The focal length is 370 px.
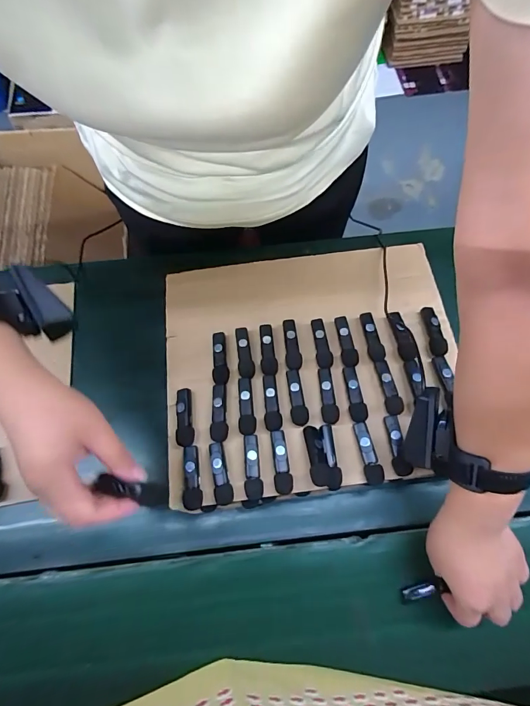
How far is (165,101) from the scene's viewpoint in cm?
24.3

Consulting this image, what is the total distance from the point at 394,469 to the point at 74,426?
304 mm

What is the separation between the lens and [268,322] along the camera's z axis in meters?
0.46

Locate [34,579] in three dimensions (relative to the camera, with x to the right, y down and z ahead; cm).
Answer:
(-25.7, 25.4, 42.2)

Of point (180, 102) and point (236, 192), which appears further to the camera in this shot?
point (236, 192)

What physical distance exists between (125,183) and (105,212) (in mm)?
468

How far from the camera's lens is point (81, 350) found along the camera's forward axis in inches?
19.01

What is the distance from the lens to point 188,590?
16.02 inches

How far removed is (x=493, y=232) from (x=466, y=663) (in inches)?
15.84

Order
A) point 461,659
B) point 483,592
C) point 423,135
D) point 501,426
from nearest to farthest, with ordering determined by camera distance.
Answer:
point 501,426
point 483,592
point 461,659
point 423,135

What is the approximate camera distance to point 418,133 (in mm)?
1539

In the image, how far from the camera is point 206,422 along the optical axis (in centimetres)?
42.6

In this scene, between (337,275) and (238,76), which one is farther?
(337,275)

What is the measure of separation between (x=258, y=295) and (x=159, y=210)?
0.16m

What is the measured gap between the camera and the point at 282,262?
522 millimetres

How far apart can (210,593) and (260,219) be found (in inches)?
16.93

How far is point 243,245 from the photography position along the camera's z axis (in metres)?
0.67

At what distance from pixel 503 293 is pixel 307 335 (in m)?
0.25

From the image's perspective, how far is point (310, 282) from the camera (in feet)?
1.66

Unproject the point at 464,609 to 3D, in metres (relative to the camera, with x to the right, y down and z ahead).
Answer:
(0.183, 0.235, 0.329)

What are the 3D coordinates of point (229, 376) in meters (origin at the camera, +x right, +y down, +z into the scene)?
(-0.041, 0.028, 0.437)

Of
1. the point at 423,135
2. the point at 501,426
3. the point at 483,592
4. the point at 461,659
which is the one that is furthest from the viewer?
the point at 423,135
